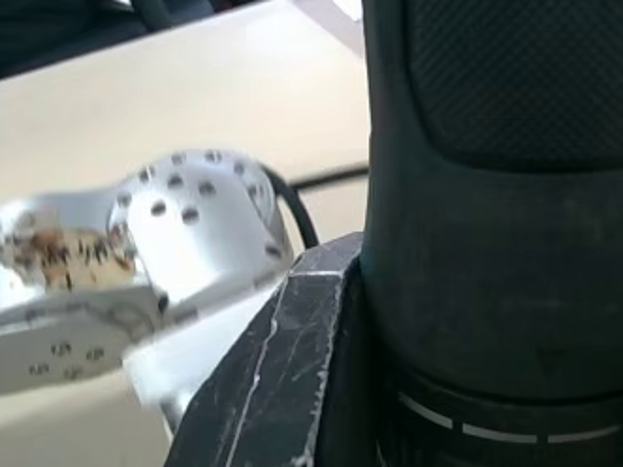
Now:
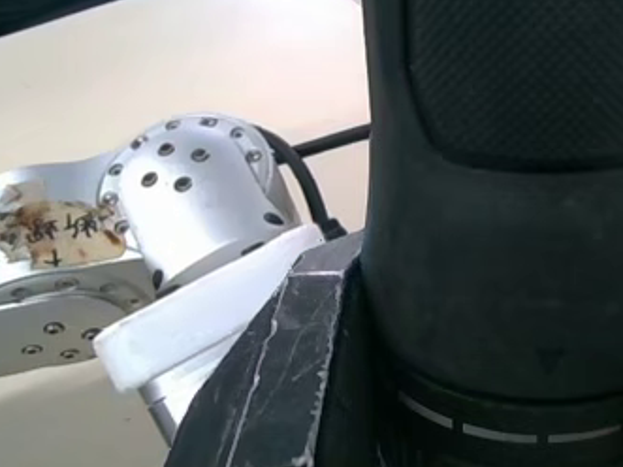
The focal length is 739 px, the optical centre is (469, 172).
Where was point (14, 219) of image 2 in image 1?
[28, 244]
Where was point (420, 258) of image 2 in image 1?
on the gripper
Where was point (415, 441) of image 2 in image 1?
on the gripper
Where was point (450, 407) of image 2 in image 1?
on the gripper
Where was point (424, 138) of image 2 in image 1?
on the gripper
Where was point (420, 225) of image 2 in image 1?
on the gripper
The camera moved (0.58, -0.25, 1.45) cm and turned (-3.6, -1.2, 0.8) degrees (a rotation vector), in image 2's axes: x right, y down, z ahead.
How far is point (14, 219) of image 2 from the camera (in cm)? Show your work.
Match in image 1: (28, 244)
Lens distortion: too large to triangulate
Depth by eye ≈ 22.3 cm
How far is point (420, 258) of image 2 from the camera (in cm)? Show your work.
Match in image 1: it moves with the camera, so can't triangulate
Depth by eye ≈ 7.0 cm
